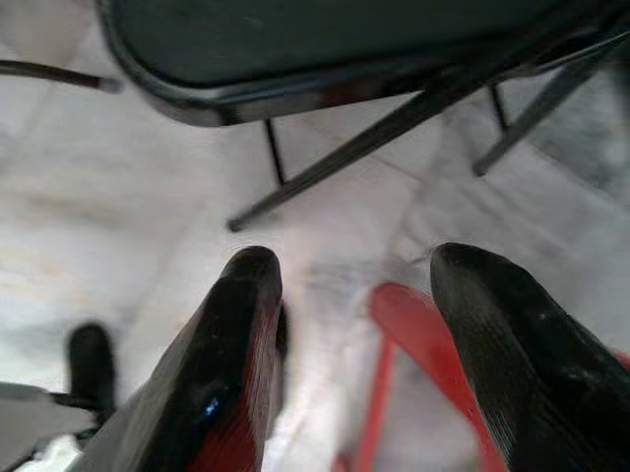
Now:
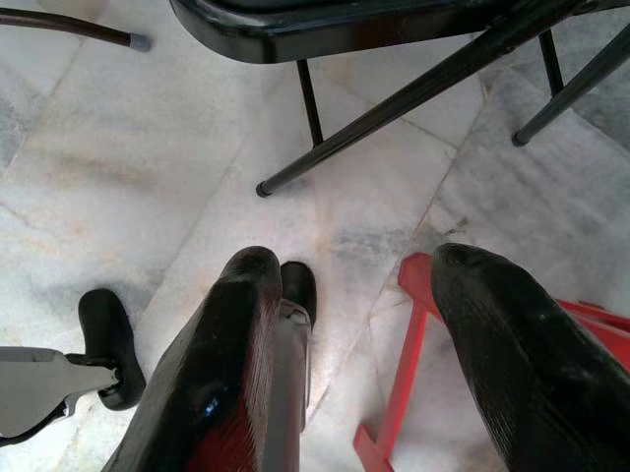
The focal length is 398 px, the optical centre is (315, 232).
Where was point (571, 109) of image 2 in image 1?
[525, 140]
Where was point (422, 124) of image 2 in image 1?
[387, 159]
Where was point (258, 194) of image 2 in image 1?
[230, 229]
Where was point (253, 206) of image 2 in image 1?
[225, 241]
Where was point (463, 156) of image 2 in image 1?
[426, 188]
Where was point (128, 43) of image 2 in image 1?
[97, 86]
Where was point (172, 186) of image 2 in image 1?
[144, 224]
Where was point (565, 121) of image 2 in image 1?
[521, 152]
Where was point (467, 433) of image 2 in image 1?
[442, 458]
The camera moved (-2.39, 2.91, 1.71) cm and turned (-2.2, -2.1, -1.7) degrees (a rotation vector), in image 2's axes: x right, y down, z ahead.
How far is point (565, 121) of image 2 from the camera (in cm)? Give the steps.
Match in image 1: (521, 152)
Lens distortion: small
With the camera's turn undone = (521, 152) rotated by (2.2, 2.1, 1.7) degrees = (544, 141)
Disparity in x = 544 - 565 = -21 px
Pixels from centre = 544 - 315 = 229 px
Depth = (focal length * move right - pixels from centre * move ahead) / disparity = (398 * (-2.39) - 229 * 1.71) / (-21) = (-951.22 - 391.59) / (-21) = -1342.81 / (-21) = 63.9 cm
